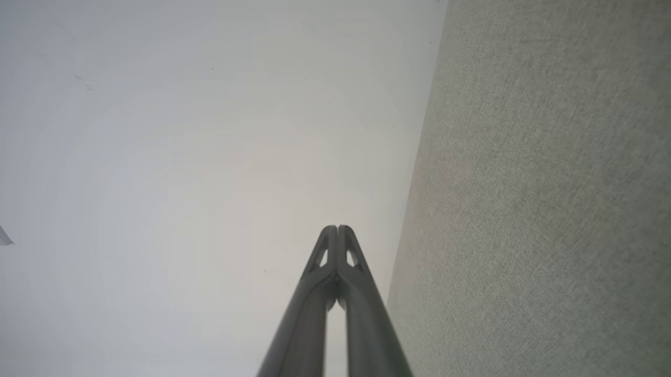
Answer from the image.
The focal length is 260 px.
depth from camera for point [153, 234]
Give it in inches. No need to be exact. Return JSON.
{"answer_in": 26}

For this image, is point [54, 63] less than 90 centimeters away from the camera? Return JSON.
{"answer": true}

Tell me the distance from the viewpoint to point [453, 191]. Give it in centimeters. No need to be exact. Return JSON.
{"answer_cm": 26}

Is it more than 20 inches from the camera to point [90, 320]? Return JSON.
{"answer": true}

